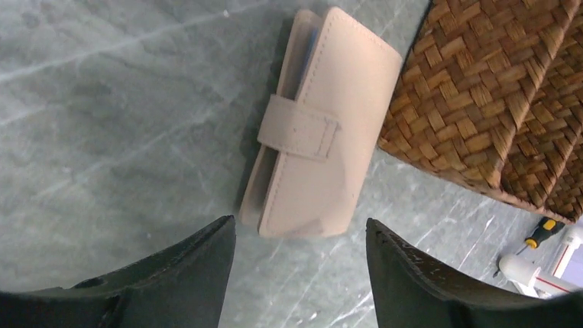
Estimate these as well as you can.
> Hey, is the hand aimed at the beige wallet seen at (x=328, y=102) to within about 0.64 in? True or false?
False.
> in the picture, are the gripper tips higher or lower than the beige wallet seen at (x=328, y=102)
Lower.
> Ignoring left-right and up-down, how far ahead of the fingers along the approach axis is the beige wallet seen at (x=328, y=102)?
Approx. 4.2 cm.
